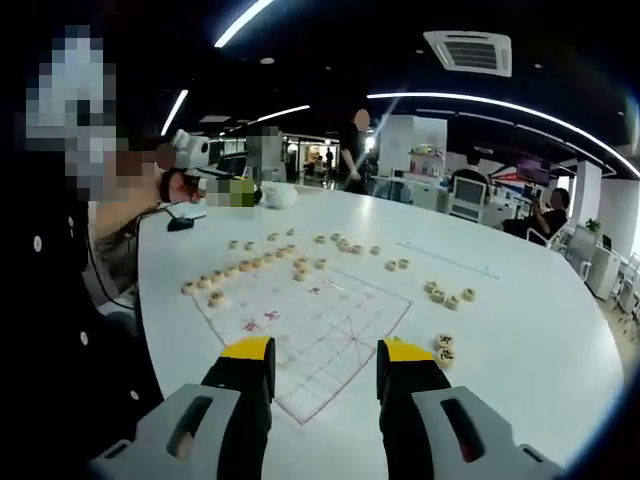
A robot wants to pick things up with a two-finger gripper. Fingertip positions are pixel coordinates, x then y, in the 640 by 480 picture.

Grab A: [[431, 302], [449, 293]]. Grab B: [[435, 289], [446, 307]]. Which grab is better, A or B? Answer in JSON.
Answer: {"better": "A", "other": "finger_hits_object"}

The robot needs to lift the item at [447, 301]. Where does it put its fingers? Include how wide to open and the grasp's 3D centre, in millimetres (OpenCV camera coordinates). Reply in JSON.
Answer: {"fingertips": [[429, 305], [449, 290]], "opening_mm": 71, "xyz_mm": [192, 95, 311]}

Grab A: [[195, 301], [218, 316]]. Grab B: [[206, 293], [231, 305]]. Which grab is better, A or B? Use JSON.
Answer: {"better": "B", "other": "misses"}

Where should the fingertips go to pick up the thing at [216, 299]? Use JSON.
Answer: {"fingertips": [[206, 296], [230, 302]]}

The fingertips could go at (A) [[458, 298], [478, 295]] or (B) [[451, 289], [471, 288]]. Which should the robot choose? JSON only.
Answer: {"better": "A", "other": "misses"}

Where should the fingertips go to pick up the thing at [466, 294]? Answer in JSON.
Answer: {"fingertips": [[457, 291], [478, 300]]}

